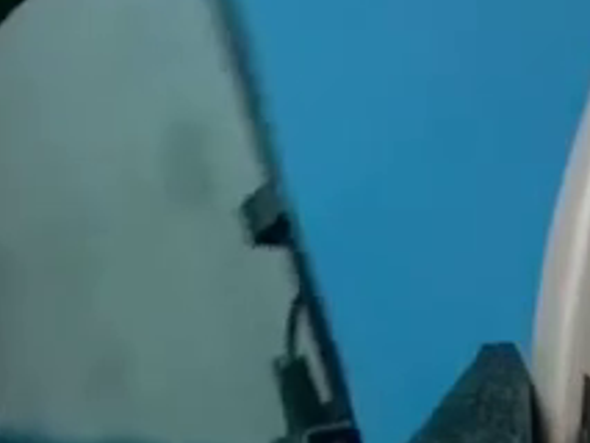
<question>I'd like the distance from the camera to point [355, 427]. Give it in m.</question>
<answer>Approximately 0.5m.</answer>
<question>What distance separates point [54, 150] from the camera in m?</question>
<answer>Approximately 2.2m.</answer>
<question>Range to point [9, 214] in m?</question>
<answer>2.3m.</answer>
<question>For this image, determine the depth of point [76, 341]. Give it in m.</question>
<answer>The camera is 2.1m from point [76, 341].</answer>
